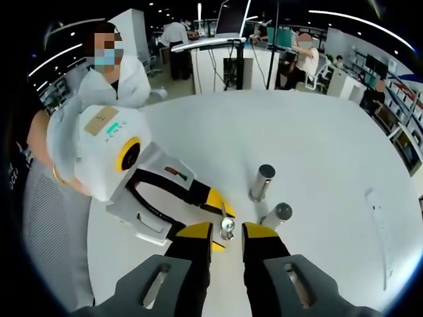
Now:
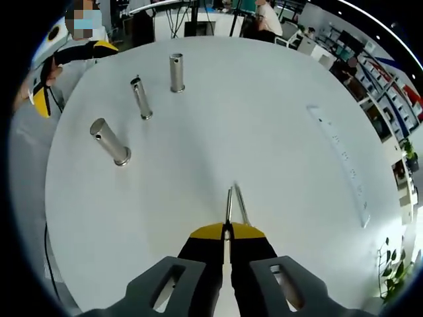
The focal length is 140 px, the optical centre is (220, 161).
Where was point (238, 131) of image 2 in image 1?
[314, 250]
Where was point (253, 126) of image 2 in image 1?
[325, 241]
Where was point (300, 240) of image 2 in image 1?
out of view
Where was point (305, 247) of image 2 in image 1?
out of view
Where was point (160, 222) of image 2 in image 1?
out of view
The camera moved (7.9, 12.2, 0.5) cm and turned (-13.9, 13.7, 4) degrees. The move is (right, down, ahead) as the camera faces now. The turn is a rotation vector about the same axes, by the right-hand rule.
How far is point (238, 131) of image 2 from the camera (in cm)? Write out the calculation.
In image 1: (314, 250)
Lens distortion: too large to triangulate
Depth by eye ≈ 18.8 cm
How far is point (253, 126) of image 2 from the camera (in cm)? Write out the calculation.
In image 1: (325, 241)
Lens distortion: too large to triangulate
Depth by eye ≈ 19.6 cm
